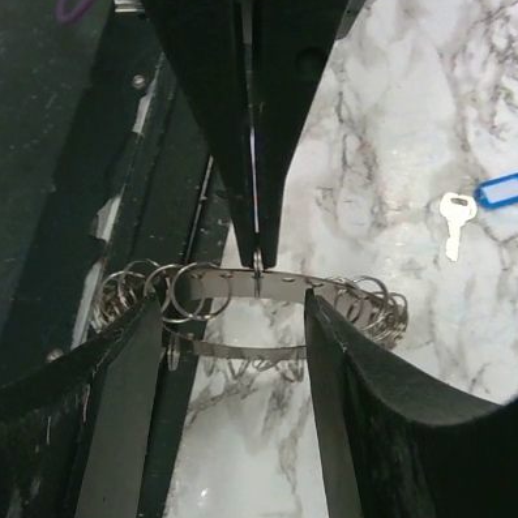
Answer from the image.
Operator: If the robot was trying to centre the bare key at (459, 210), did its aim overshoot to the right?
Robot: no
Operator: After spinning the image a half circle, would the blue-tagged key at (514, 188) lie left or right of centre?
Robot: left
